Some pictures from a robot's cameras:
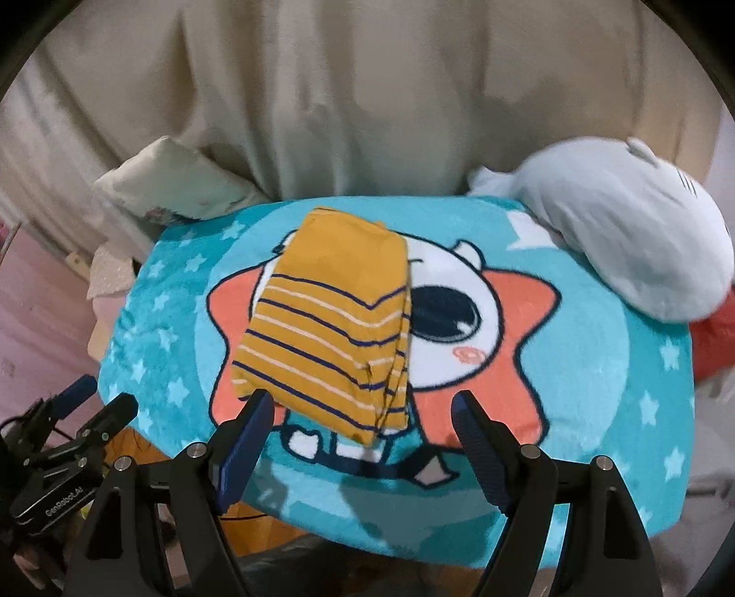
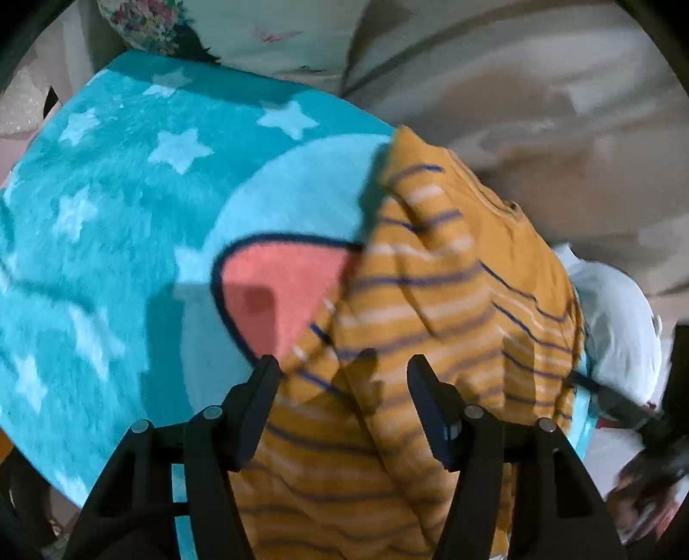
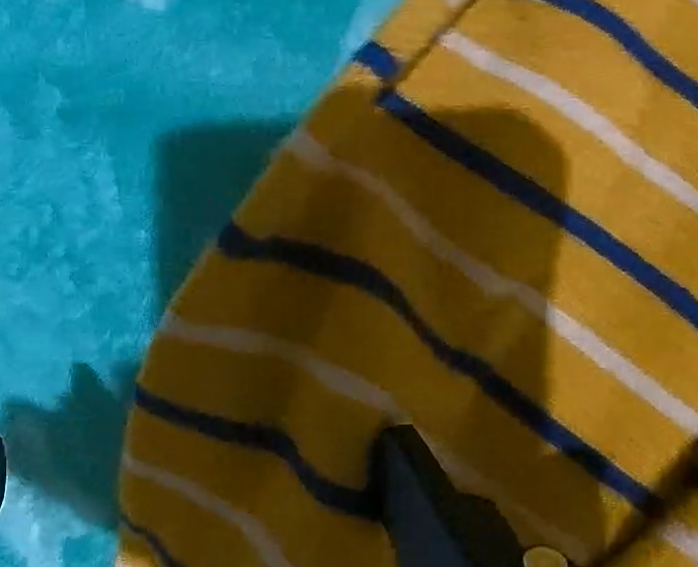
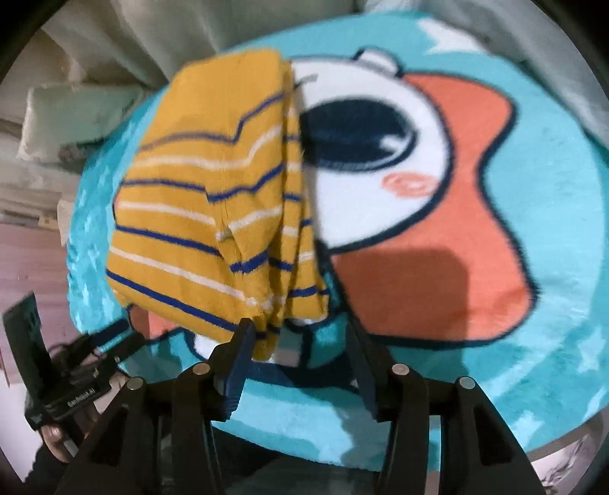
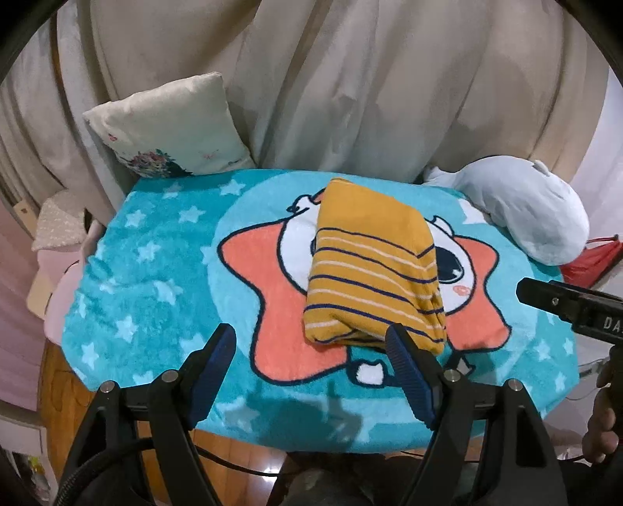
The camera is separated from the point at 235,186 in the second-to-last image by 13 cm.
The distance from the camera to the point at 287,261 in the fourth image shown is 14 cm.
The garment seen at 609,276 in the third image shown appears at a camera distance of 12 cm.
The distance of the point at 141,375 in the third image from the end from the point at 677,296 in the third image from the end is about 12 cm.
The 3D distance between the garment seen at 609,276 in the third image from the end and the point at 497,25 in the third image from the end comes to 6 cm.
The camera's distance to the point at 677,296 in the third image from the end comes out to 12 cm.
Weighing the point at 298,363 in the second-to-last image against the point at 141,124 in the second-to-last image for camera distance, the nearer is the point at 298,363 in the second-to-last image.
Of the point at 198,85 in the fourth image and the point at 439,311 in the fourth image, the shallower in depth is the point at 439,311 in the fourth image.
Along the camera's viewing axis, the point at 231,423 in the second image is 7 cm out.
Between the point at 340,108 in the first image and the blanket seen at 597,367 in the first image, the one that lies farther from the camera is the point at 340,108 in the first image.
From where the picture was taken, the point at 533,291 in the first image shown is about 32 cm away.
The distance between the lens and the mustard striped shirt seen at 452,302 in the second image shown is 18 cm.
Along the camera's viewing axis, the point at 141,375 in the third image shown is 14 cm out.
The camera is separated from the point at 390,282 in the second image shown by 18 cm.
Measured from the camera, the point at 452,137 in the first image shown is 35 cm away.
